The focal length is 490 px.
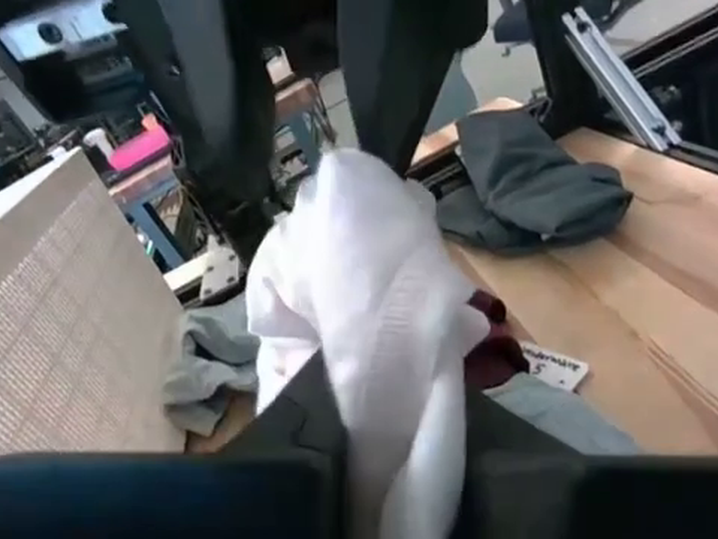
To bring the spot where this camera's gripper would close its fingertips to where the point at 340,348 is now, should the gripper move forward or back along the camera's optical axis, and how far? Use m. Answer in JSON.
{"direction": "back", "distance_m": 0.032}

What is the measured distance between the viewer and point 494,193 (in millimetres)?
413

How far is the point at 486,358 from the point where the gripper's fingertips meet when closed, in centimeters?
21.2

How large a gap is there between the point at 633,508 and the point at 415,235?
0.184 ft

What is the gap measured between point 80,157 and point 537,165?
396 mm

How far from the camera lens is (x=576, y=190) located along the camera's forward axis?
14.55 inches

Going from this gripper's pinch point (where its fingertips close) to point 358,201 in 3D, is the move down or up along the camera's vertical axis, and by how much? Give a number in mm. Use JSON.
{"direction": "up", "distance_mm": 33}

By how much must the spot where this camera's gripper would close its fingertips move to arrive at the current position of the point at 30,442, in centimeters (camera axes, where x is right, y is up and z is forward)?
(-16.3, -6.4, 11.4)

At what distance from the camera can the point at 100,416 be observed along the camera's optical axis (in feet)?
0.937

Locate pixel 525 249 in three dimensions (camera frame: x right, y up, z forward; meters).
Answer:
(0.135, 0.016, 0.403)

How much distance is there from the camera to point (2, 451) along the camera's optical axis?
0.206 metres

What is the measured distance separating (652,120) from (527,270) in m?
0.188

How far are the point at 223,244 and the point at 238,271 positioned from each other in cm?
10.2

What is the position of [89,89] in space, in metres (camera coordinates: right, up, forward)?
(-0.084, 0.056, 0.145)

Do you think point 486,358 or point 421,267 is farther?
point 486,358

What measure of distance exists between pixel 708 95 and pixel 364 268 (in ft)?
1.969

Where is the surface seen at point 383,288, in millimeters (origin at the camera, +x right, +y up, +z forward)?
(4, -3, 80)

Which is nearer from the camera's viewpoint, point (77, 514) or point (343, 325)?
point (77, 514)

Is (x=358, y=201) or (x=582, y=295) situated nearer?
(x=358, y=201)

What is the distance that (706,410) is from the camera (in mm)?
245

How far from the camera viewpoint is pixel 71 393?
26.8 centimetres

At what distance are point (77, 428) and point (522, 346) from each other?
10.86 inches

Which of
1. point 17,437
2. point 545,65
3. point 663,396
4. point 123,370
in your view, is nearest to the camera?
point 17,437

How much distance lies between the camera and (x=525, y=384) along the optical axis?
254 mm

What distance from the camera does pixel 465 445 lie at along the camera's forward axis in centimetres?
6.2

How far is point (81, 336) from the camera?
11.86 inches

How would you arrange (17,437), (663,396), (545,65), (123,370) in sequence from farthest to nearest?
(545,65)
(123,370)
(663,396)
(17,437)
